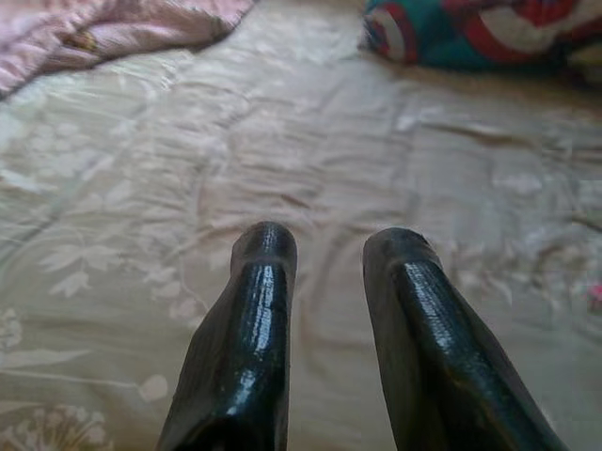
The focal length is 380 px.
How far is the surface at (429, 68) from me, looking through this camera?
Looks like 86.2 centimeters.
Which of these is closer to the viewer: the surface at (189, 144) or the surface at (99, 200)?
That's the surface at (99, 200).
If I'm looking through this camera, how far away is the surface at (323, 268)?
Approximately 41.0 centimeters.
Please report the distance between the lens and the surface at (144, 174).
Close to 48.5 centimeters.
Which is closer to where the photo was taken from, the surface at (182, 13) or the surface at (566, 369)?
The surface at (566, 369) is closer.
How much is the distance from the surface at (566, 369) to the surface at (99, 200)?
Around 52.2 centimeters, point to point.
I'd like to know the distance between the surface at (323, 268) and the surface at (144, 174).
My estimate is 26.3 centimeters.
